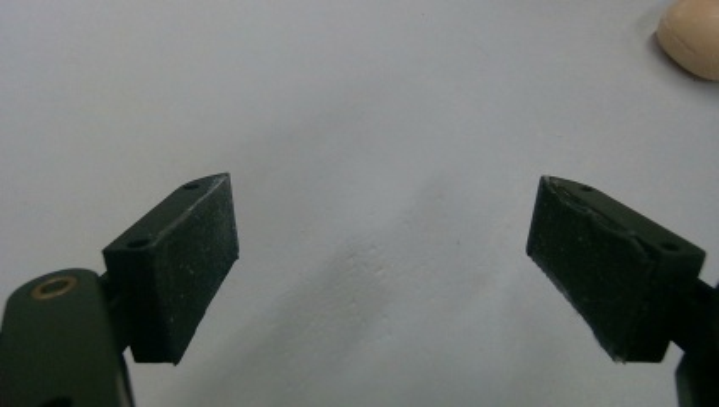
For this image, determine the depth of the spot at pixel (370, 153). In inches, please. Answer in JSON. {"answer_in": 6.7}
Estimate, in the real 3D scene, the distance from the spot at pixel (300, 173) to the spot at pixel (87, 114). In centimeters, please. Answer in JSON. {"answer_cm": 11.2}
